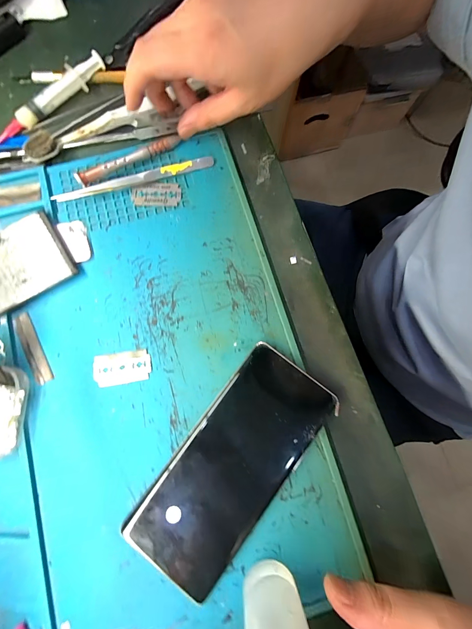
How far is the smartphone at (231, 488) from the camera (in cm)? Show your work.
Edge pixels: (304, 371), (158, 568)
Actual size parallel to the image plane ≈ 17.4 cm
Apparent size = sqrt((304 - 158)^2 + (568 - 371)^2) = 245 px
Focal length ≈ 280 px
Distance = focal length * actual size / apparent size = 280 * 17.4 / 245 = 19.9 cm
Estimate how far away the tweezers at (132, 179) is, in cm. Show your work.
Edge pixels: (53, 200), (213, 159)
Actual size parallel to the image plane ≈ 14.2 cm
Apparent size = sqrt((213 - 53)^2 + (200 - 159)^2) = 165 px
Distance = focal length * actual size / apparent size = 280 * 14.2 / 165 = 24.1 cm
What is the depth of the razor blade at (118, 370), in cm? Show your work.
Edge pixels: (92, 373), (151, 364)
Actual size parallel to the image plane ≈ 4.5 cm
Apparent size = sqrt((151 - 92)^2 + (373 - 364)^2) = 60 px
Distance = focal length * actual size / apparent size = 280 * 4.5 / 60 = 21.0 cm
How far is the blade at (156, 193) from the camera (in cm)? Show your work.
Edge pixels: (131, 194), (181, 195)
Actual size parallel to the image plane ≈ 4.4 cm
Apparent size = sqrt((181 - 131)^2 + (195 - 194)^2) = 50 px
Distance = focal length * actual size / apparent size = 280 * 4.4 / 50 = 24.6 cm
